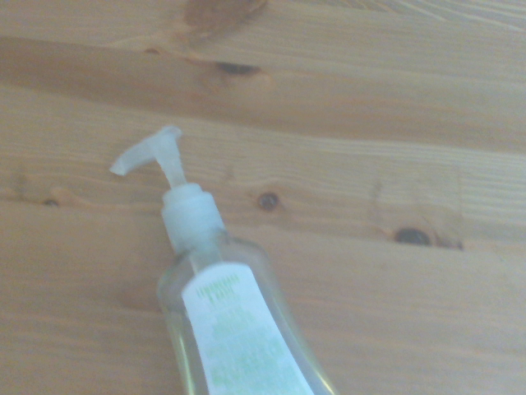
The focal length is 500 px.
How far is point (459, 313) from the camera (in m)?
0.245
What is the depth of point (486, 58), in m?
0.288
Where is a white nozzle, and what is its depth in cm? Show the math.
Pixel: (159, 147)
Opposite edges: (115, 162), (179, 155)
Size in the image = √((179 − 115)² + (162 − 155)²) = 64 px
Actual size ≈ 3.2 cm
Distance from the camera = focal length × actual size / size in the image = 500 × 3.2 / 64 = 25.0 cm
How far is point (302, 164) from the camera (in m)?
0.262
